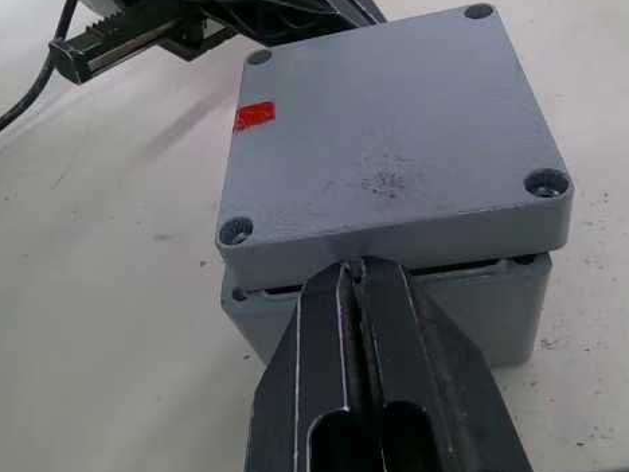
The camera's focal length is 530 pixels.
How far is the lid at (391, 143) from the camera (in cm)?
10.9
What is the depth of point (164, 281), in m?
0.176
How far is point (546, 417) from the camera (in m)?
0.130
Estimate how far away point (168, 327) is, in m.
0.163
